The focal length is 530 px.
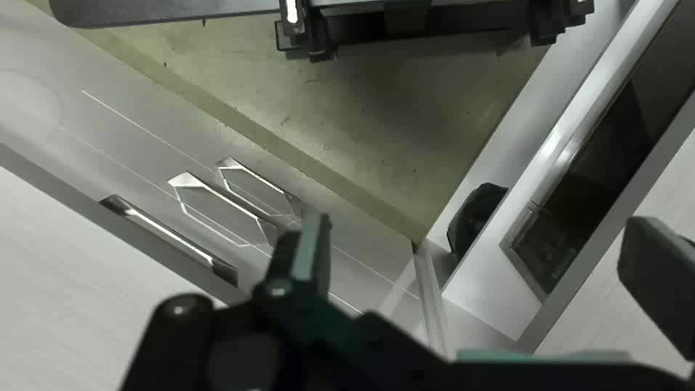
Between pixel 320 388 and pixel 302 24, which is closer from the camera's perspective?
pixel 320 388

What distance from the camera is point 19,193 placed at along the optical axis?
18.86 inches

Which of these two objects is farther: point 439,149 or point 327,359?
point 439,149

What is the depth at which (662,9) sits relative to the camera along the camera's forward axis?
75.5 cm

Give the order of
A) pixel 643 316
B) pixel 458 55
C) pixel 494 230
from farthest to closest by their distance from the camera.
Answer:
pixel 458 55 > pixel 494 230 > pixel 643 316

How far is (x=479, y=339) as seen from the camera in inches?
32.05

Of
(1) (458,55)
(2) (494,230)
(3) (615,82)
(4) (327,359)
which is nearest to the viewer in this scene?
(4) (327,359)

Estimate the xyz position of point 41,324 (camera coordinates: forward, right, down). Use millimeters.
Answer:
(497, -273, 115)

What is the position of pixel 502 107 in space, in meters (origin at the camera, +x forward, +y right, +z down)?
(1.317, 0.391, -0.223)

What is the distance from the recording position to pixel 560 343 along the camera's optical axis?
0.46m

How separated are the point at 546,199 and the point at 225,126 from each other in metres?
0.83

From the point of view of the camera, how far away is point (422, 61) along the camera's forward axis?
4.321ft

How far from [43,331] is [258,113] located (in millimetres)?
944

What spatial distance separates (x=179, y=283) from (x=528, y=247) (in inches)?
18.52

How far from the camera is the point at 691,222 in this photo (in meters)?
0.42

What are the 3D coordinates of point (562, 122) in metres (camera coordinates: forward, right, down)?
(0.817, 0.337, -0.115)

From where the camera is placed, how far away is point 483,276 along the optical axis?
0.88 metres

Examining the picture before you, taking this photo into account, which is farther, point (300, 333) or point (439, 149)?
point (439, 149)

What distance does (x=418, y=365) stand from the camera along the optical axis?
8.7 centimetres

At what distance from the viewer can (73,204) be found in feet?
1.59

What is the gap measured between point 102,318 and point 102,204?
0.340 ft

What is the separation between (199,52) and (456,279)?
89.7 centimetres

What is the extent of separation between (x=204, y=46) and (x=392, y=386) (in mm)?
1397
